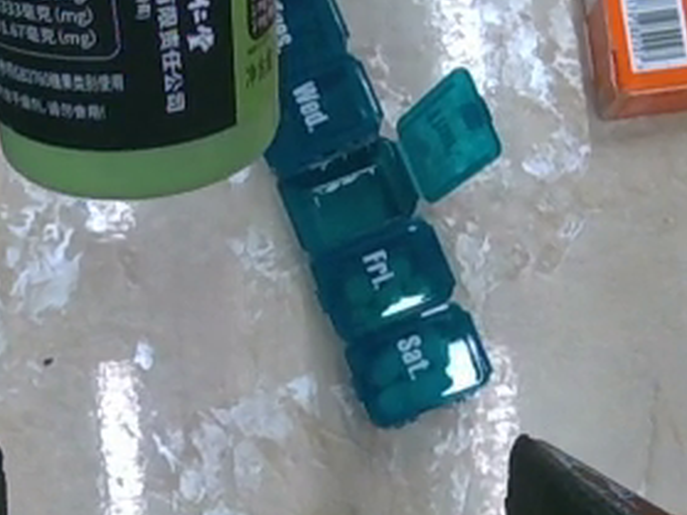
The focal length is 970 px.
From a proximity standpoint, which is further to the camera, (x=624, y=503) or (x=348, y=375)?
(x=348, y=375)

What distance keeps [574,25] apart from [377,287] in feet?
0.380

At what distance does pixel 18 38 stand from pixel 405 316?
17.5cm

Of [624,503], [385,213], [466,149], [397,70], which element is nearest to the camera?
[624,503]

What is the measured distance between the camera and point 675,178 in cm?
32.7

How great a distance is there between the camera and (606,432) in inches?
12.22

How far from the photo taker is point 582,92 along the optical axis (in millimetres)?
333

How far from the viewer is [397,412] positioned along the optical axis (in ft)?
0.947

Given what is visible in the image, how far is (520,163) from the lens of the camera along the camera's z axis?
32.8cm

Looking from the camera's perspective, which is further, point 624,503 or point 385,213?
point 385,213

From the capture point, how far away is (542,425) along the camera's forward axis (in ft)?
1.021

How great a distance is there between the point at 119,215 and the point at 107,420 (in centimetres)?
6.9

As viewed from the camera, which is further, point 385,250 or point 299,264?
point 299,264

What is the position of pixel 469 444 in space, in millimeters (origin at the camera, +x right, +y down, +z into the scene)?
(40, 60, 310)

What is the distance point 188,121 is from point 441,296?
161 mm

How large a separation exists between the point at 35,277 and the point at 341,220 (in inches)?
4.18

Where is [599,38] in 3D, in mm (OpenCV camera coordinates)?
(81, -69, 323)

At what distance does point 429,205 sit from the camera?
1.068ft

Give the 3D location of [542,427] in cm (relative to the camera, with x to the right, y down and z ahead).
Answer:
(6.3, 5.4, 31.1)

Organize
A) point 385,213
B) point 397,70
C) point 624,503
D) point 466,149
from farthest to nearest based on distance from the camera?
1. point 397,70
2. point 385,213
3. point 466,149
4. point 624,503

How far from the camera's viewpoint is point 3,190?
329 mm

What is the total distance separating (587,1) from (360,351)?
0.457 feet

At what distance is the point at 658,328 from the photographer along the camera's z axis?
0.317 metres
